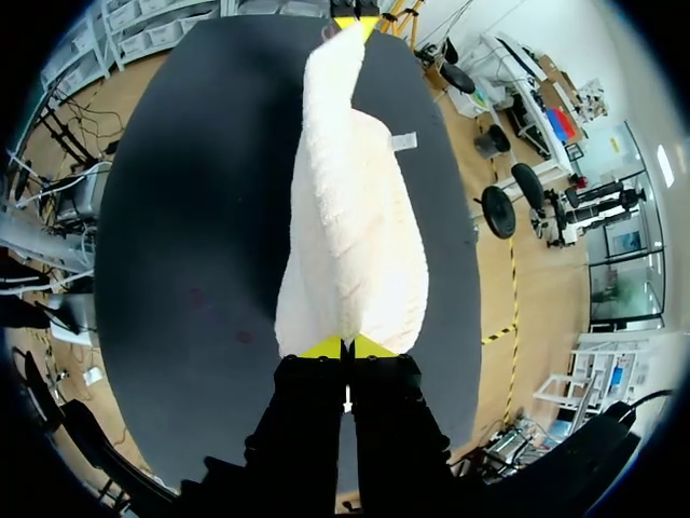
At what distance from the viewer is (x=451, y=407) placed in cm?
33.7

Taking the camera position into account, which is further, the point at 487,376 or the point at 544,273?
the point at 544,273

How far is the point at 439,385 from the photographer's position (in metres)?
0.34

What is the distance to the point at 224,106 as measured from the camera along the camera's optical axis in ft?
0.96

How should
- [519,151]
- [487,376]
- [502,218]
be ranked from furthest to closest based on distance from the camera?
1. [519,151]
2. [487,376]
3. [502,218]

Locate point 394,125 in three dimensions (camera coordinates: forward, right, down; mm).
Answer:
(389, 86, -256)

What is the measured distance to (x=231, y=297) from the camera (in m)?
0.26

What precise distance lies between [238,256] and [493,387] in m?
1.90

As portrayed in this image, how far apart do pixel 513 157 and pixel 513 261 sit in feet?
3.19

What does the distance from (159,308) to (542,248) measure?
2747 millimetres

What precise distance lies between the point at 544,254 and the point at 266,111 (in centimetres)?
263.6

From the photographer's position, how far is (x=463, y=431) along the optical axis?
0.34 metres

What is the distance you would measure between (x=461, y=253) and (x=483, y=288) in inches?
47.97

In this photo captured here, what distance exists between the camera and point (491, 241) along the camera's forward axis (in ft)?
4.77

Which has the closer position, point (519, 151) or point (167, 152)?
point (167, 152)

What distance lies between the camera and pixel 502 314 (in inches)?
54.82

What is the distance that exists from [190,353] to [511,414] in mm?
2447

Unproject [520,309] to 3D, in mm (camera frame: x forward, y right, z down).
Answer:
(1475, 1422, 443)

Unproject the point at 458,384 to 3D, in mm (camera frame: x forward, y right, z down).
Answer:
(348, 207, 246)

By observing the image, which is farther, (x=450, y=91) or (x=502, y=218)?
(x=450, y=91)

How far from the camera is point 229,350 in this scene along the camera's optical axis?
25.2 cm

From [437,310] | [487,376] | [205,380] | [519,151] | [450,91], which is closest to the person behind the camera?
[205,380]

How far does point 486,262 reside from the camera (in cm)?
140.3
